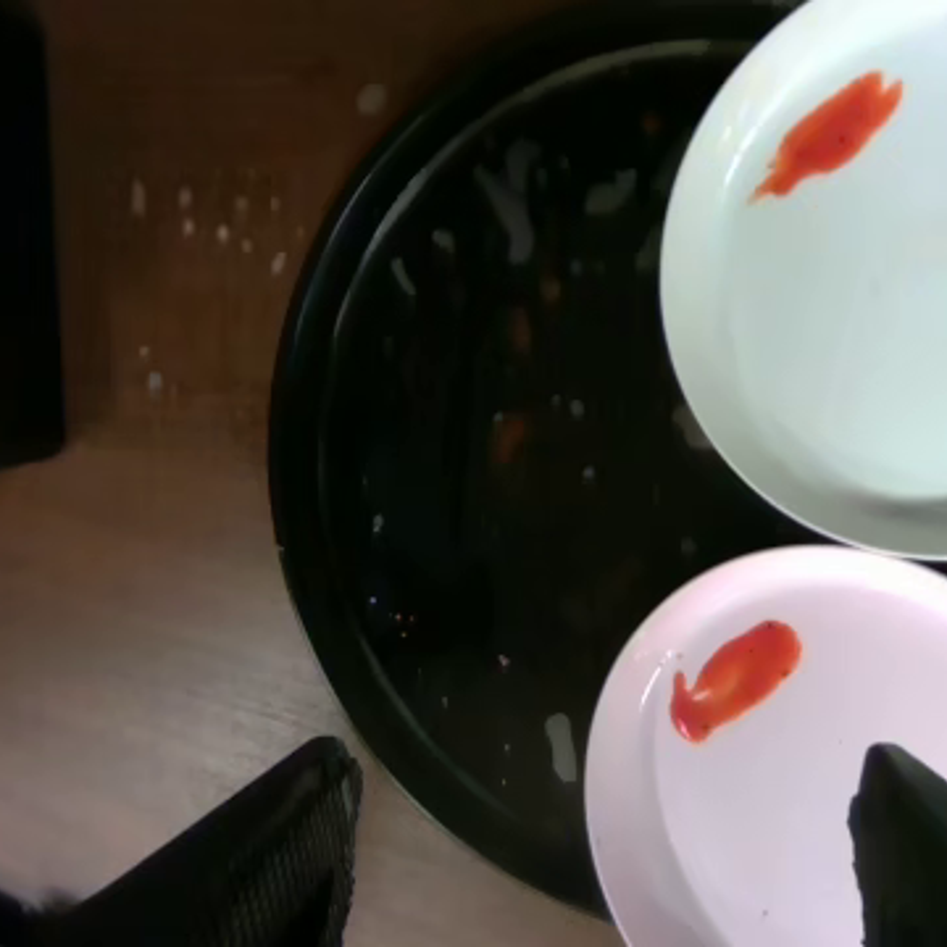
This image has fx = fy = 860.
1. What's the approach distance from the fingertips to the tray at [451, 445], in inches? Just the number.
11.0
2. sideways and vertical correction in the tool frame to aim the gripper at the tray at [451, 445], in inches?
left: 2.7, then down: 3.0
